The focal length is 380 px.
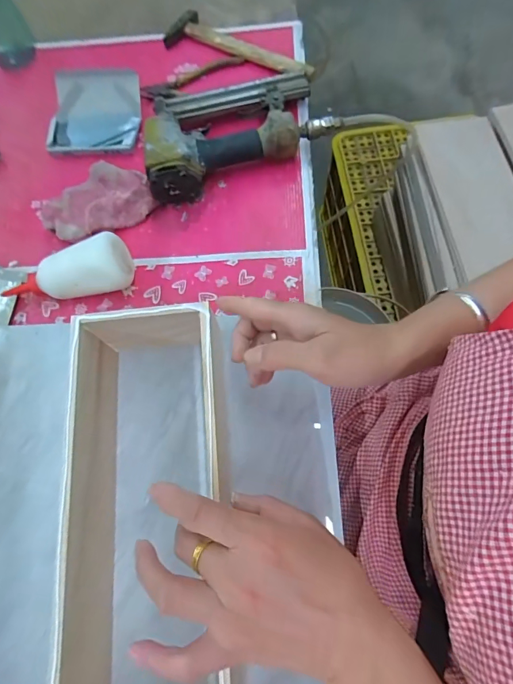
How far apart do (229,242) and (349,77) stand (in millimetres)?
1355

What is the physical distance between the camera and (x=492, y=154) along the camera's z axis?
24.31 inches

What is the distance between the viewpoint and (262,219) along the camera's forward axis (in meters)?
0.484

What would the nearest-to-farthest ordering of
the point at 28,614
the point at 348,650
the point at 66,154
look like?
the point at 348,650
the point at 28,614
the point at 66,154

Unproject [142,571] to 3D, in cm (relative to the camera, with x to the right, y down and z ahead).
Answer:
(-6.9, 14.0, 23.2)

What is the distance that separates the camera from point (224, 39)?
573 millimetres

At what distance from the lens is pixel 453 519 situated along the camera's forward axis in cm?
20.6

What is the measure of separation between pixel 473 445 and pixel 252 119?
485mm

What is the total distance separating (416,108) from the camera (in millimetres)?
1491

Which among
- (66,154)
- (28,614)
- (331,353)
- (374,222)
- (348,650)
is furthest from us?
(374,222)

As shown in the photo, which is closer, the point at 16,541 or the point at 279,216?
the point at 16,541

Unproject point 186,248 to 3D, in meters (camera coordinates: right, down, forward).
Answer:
(-0.088, -0.118, 0.476)

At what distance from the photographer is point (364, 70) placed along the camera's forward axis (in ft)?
4.724

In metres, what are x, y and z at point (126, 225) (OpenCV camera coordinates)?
(-0.168, -0.151, 0.491)

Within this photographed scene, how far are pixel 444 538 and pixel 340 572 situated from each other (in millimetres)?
63

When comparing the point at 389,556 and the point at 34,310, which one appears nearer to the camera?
the point at 389,556

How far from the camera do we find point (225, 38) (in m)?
0.575

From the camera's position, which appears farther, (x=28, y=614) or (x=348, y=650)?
(x=28, y=614)

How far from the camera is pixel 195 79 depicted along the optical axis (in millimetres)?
569

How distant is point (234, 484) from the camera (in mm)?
376

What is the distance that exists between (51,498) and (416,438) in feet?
1.175

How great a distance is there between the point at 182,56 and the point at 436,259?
1.693 ft

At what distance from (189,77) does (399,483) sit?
61.5 centimetres
